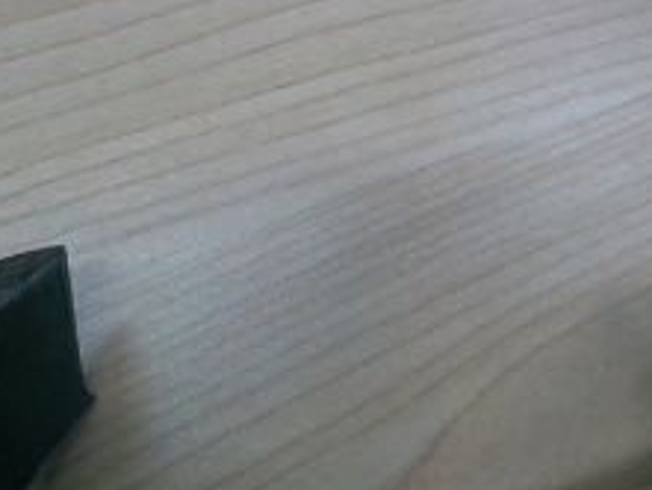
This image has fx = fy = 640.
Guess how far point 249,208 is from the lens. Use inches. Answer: 4.3 inches.
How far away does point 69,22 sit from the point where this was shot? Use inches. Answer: 5.0 inches.
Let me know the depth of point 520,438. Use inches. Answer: 3.7 inches.
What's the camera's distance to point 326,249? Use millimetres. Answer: 106 millimetres.
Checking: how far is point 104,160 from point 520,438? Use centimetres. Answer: 8.3 centimetres.
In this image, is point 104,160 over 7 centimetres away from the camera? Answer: Yep.
